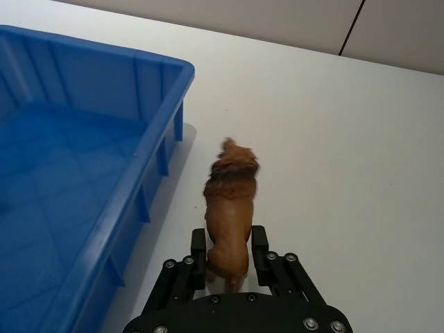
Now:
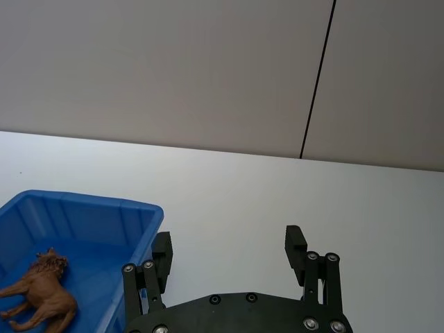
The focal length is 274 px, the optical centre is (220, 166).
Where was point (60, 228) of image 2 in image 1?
[50, 89]
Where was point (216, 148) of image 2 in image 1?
[241, 33]
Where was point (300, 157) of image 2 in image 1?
[340, 53]
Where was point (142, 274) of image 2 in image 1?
on the gripper
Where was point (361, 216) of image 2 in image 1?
[414, 119]
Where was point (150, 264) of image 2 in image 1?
on the gripper
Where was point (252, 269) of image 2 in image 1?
[294, 159]
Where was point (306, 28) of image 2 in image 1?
out of view
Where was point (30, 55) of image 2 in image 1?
out of view
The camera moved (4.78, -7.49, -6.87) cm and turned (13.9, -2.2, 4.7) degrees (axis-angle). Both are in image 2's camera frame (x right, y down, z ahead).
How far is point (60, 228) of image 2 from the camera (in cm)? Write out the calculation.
Match in image 1: (50, 89)
Lens distortion: small
Corrected for the turn = (50, 89) rotated by (-13.9, 2.2, -4.7) degrees = (66, 171)
Parallax in y = 171 - 228 = -57 px
Pixels from centre = 171 - 166 = 5 px
Depth = (focal length × move down - pixels from centre × move ahead) / parallax = (274 × (-7.49) - 5 × (-6.87)) / (-57) = (-2052.26 - (-34.35)) / (-57) = -2017.91 / (-57) = 35.4 cm
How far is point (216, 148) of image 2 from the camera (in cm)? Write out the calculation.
Match in image 1: (241, 33)
Lens distortion: small
Corrected for the turn = (241, 33) rotated by (-13.9, 2.2, -4.7) degrees = (242, 106)
Parallax in y = 106 - 148 = -42 px
Pixels from centre = 106 - 166 = -60 px
Depth = (focal length × move down - pixels from centre × move ahead) / parallax = (274 × (-7.49) - (-60) × (-6.87)) / (-42) = (-2052.26 - 412.2) / (-42) = -2464.46 / (-42) = 58.7 cm
